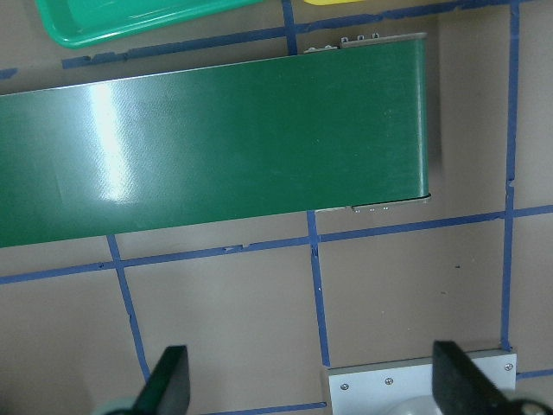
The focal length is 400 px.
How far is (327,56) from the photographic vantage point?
36.4 cm

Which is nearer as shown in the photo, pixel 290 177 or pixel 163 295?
pixel 290 177

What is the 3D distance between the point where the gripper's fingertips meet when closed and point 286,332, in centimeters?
38.5

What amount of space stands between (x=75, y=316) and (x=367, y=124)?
1.439ft

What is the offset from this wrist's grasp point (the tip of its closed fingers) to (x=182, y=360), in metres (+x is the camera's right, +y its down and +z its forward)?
(-0.045, -0.005, -0.022)

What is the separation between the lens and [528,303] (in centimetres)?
51.7

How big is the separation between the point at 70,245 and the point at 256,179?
10.48 inches

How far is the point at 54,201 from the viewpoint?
40.4 centimetres

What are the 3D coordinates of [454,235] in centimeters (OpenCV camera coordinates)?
(21.5, 3.4, 49.0)

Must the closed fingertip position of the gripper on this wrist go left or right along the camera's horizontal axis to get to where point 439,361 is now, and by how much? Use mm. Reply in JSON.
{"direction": "right", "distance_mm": 44}

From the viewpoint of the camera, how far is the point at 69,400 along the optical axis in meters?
0.564

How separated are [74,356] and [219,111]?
15.78 inches

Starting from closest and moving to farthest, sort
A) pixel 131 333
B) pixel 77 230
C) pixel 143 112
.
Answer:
pixel 143 112 < pixel 77 230 < pixel 131 333

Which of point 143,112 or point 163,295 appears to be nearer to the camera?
point 143,112

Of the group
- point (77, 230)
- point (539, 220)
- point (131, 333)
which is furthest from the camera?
point (131, 333)

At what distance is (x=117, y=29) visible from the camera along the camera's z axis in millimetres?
400

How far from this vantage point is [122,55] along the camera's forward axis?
43.2cm

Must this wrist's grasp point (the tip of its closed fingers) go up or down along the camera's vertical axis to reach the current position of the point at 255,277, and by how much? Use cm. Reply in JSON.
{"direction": "down", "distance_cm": 3.0}

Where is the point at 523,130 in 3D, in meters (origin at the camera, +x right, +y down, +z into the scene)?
(0.277, -0.088, 0.453)

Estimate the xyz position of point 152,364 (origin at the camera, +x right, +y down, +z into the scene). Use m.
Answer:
(-0.171, 0.213, 0.546)

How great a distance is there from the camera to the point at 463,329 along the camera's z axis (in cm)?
52.8

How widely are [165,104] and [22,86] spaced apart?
191 mm

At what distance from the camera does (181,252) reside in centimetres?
49.7

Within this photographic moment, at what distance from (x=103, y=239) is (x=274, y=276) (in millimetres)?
216

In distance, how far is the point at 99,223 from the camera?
0.409 metres

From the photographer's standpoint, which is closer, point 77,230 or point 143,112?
point 143,112

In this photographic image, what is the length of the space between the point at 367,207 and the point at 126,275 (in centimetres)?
31.1
